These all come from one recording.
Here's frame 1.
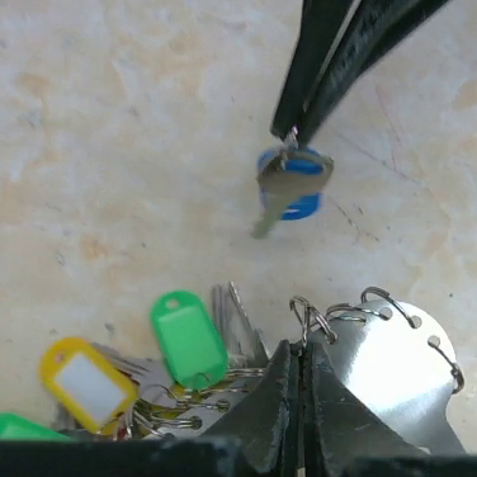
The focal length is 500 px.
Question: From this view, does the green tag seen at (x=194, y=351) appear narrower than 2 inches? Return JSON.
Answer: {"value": true}

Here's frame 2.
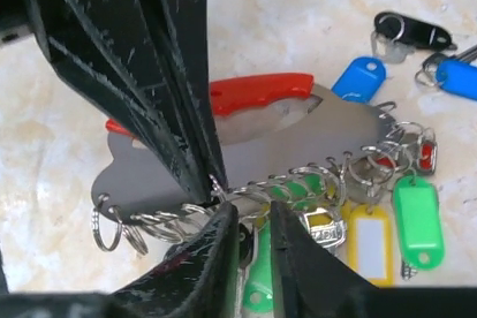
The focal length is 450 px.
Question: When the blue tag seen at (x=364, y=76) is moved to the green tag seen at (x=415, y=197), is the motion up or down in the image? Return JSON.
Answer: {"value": "down"}

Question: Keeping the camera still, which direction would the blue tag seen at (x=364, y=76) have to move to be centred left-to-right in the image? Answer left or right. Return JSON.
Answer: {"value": "left"}

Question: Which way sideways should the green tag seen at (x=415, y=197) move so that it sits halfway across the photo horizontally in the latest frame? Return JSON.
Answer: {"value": "left"}

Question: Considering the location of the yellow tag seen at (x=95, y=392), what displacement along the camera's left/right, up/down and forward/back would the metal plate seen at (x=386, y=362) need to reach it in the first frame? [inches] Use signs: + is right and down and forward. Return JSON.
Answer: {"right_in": -4, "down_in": 1, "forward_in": 1}

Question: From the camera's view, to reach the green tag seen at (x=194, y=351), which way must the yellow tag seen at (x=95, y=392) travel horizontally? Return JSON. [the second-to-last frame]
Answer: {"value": "right"}

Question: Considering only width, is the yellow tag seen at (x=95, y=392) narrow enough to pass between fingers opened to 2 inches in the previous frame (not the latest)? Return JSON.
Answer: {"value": true}

